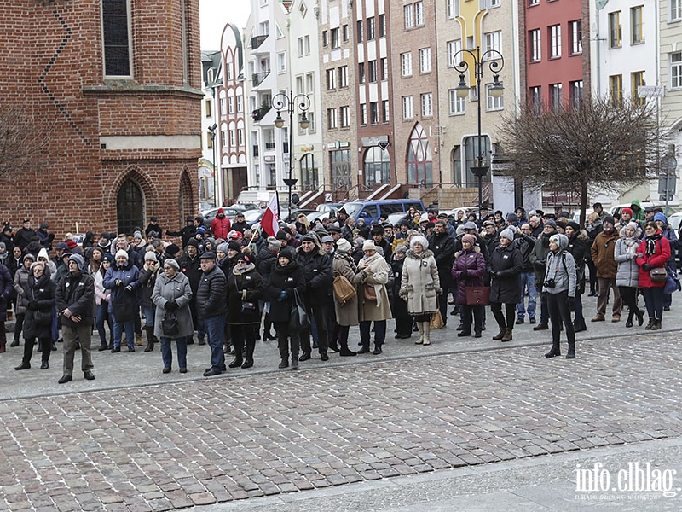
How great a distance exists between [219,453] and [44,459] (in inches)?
64.6

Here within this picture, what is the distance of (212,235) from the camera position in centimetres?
2278

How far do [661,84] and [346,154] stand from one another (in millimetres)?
30056

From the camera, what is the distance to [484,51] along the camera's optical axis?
5907cm

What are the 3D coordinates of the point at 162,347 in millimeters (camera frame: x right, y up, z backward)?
(-2409, -1236, -14884)

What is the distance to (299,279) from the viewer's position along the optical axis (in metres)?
14.9

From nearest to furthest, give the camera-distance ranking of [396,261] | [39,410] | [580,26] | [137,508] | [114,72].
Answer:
[137,508] → [39,410] → [396,261] → [114,72] → [580,26]

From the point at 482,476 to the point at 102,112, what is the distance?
19.5m

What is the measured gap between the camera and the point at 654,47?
4768cm

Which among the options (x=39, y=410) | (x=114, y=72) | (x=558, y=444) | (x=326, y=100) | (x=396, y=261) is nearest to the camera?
(x=558, y=444)

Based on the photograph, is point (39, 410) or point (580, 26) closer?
point (39, 410)

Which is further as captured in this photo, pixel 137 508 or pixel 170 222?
pixel 170 222

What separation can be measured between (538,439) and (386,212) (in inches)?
1187

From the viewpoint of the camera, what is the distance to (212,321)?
14.7 metres

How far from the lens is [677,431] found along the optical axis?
35.3 feet

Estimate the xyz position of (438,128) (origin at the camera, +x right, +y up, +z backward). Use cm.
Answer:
(557, 727, -6314)

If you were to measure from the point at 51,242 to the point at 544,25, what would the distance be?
35.4 metres

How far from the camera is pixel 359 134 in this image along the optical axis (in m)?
72.2

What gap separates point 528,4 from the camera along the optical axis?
183ft

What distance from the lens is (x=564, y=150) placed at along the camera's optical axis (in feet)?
95.9

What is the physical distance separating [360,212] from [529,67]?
1999 cm

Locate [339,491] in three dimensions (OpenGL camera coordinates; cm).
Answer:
(-1, -194, -912)

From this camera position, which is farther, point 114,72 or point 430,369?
point 114,72
